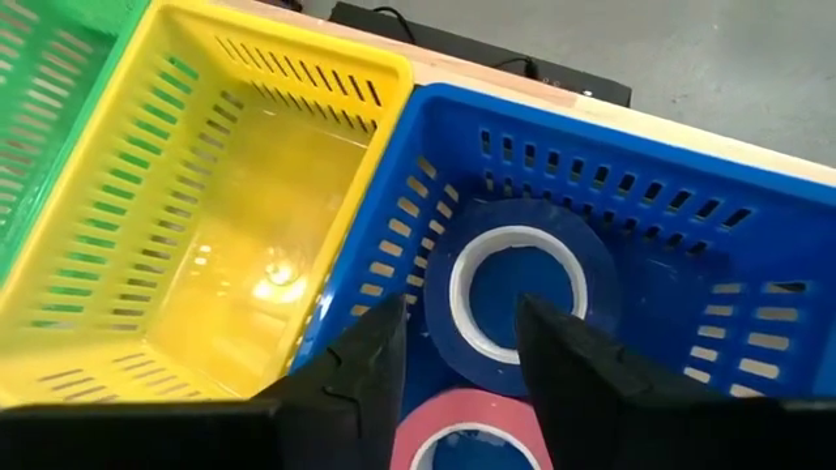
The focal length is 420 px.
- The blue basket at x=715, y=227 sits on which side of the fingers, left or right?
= right
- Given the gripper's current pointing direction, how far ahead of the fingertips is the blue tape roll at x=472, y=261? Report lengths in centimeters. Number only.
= 4.5
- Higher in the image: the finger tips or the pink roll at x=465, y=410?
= the finger tips
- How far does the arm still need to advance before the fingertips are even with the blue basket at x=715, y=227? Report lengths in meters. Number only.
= 0.016
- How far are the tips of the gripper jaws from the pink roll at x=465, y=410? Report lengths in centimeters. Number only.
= 4.0
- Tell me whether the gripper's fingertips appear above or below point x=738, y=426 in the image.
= above
